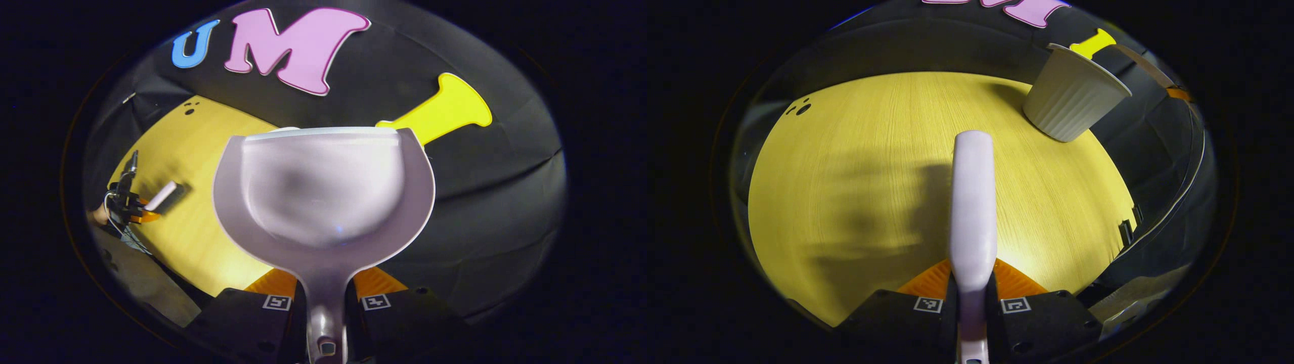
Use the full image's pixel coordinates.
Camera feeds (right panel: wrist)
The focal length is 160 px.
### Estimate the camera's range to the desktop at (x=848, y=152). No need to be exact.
Approximately 0.21 metres

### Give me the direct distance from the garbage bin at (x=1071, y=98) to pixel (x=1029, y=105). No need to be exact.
Approximately 0.12 metres

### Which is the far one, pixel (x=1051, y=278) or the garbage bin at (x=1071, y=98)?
The garbage bin at (x=1071, y=98)

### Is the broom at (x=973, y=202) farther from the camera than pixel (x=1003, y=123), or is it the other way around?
Pixel (x=1003, y=123)

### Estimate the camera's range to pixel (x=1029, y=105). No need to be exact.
Approximately 0.33 metres

